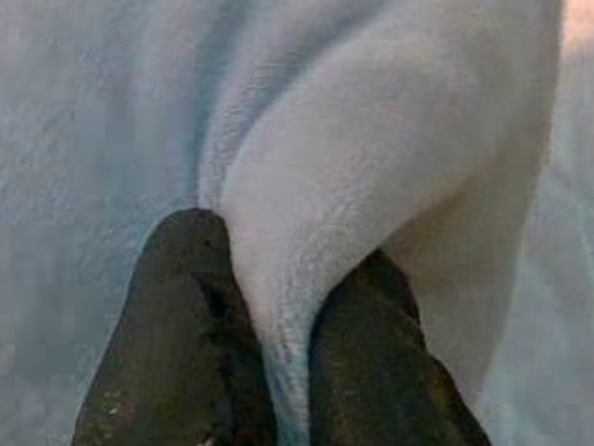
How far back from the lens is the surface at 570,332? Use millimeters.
about 270 millimeters
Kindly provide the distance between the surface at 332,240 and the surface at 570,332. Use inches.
about 8.5 inches
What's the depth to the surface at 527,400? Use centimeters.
about 25.9 centimeters
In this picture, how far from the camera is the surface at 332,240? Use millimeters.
about 75 millimeters
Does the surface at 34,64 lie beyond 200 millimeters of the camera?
nope
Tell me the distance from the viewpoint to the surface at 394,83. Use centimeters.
about 8.8 centimeters
